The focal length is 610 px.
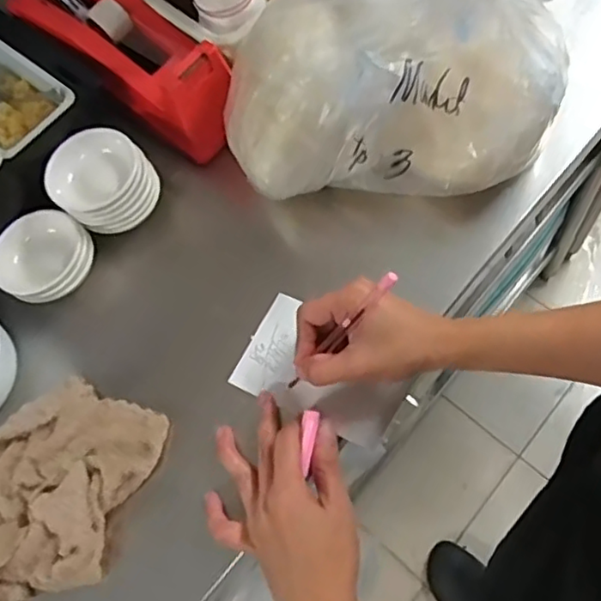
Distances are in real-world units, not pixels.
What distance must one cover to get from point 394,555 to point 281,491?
89.5 cm

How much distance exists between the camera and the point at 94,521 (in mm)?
450

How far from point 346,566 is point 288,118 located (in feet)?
0.964

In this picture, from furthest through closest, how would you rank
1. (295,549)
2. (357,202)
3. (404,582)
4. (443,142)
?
(404,582) → (357,202) → (443,142) → (295,549)

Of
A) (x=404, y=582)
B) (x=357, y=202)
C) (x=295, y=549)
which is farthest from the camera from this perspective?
(x=404, y=582)

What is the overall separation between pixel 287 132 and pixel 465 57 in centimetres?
15.3

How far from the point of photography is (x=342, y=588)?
0.376 metres

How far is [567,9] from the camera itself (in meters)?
0.760

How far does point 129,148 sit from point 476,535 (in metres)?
1.012

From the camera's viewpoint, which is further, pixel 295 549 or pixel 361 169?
pixel 361 169

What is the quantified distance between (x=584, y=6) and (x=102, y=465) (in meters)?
0.767

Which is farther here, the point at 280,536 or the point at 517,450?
the point at 517,450

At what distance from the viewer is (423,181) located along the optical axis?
47.2 centimetres

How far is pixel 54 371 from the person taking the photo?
0.563 metres

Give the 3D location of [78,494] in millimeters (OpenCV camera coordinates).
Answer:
(-148, 131, 456)

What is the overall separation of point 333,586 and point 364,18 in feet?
1.190

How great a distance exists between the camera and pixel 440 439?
1241mm

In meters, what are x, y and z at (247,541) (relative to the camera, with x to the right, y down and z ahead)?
(-0.032, 0.159, 0.429)

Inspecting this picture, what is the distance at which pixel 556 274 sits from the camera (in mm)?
1296

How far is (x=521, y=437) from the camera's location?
1199 millimetres

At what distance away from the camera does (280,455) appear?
1.394ft

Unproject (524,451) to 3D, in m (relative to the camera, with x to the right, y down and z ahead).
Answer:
(0.449, 0.301, 1.198)

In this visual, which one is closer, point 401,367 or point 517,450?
point 401,367
